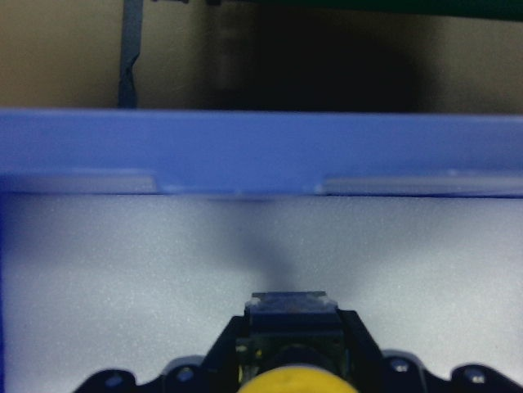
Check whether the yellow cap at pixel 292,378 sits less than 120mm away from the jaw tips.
yes
